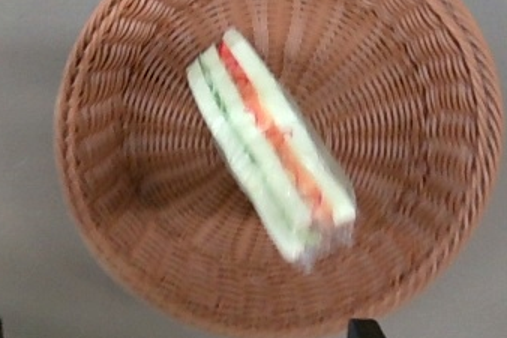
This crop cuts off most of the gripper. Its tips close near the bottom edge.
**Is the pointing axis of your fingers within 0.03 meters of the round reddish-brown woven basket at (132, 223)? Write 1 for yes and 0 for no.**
0

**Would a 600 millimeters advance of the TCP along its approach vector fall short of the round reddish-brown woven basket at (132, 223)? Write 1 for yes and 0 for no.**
0

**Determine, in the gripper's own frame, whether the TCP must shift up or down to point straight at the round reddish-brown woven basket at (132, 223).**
down

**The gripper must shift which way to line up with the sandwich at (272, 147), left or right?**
right

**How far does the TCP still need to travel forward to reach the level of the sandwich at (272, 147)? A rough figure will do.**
~18 centimeters

